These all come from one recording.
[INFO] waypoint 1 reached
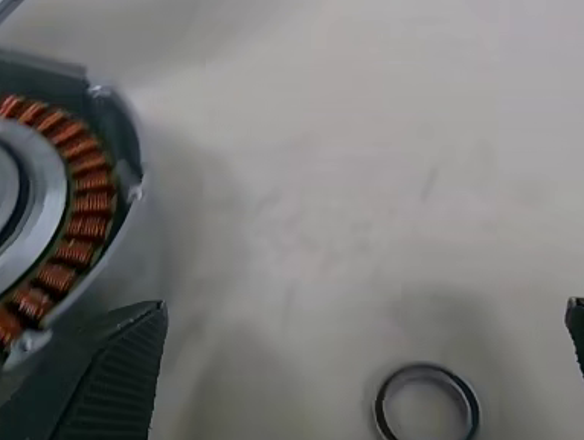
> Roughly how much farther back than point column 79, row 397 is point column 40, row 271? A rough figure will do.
45 mm
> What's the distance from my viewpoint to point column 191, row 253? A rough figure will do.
142 mm
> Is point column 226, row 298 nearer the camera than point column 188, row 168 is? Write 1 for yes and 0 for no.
1
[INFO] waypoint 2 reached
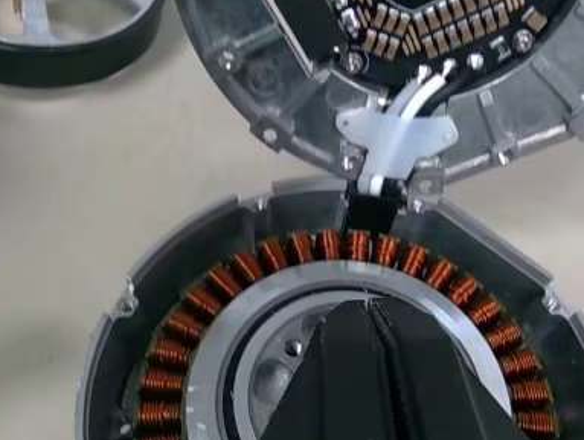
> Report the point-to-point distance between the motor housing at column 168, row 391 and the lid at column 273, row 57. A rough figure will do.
68 mm
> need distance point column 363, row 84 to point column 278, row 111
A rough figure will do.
18 mm
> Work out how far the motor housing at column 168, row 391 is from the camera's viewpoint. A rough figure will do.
112 mm
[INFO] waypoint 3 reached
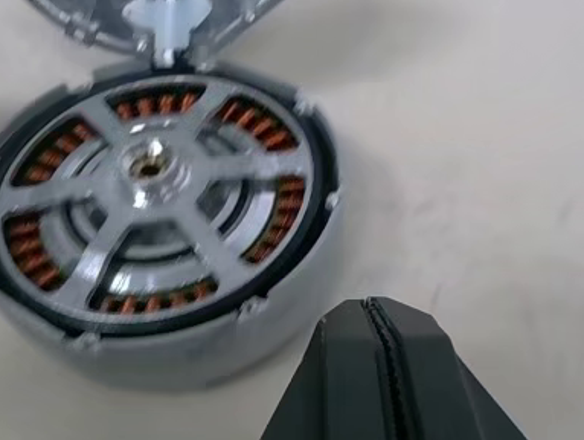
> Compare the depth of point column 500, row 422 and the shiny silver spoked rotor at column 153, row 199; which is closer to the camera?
point column 500, row 422
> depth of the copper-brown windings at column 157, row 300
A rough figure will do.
140 mm
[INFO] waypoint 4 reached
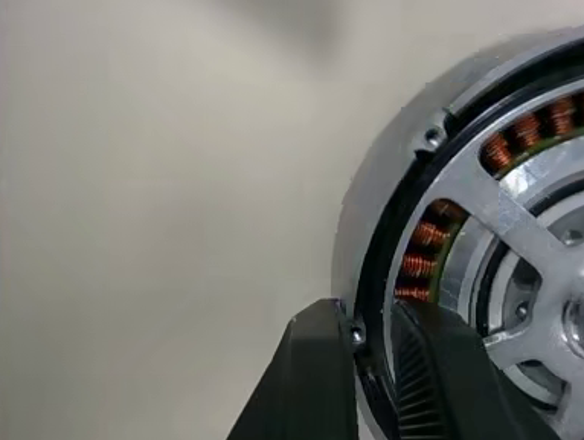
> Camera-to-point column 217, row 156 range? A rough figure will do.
137 mm
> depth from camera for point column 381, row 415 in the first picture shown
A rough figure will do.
115 mm
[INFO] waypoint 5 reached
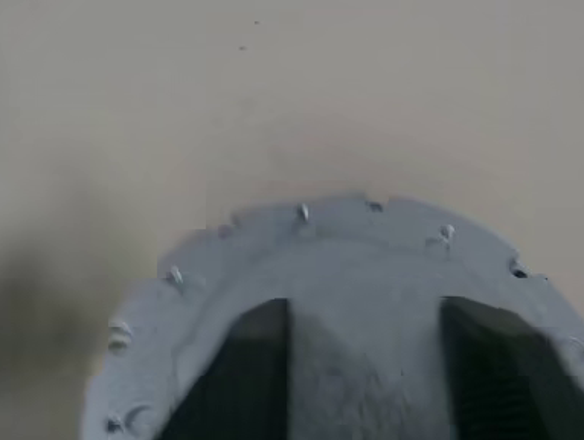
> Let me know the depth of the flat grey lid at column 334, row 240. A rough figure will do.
113 mm
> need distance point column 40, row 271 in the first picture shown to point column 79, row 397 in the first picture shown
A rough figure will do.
51 mm
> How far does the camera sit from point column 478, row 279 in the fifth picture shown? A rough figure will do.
106 mm
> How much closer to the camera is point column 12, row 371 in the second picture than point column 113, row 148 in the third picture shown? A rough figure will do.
34 mm
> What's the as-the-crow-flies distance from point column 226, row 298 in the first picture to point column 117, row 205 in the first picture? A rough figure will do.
31 mm
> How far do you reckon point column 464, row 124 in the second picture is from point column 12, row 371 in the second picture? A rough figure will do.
113 mm
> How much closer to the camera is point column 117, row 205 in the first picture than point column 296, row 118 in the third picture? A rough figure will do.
49 mm
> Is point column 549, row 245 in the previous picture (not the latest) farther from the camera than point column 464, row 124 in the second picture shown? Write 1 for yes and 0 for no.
0
